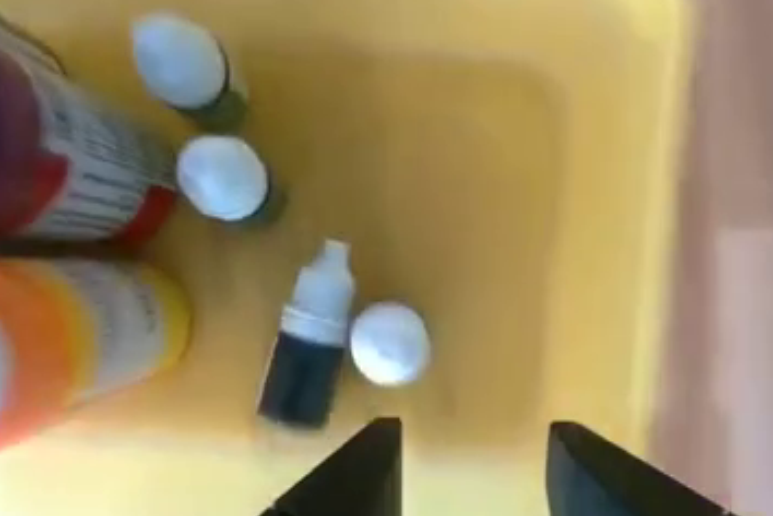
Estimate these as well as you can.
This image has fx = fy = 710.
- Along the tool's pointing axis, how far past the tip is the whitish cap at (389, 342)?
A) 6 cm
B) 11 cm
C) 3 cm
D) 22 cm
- A) 6 cm
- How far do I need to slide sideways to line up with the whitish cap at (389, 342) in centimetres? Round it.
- Left by 2 cm.
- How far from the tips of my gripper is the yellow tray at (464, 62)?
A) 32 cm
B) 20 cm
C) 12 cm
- C) 12 cm
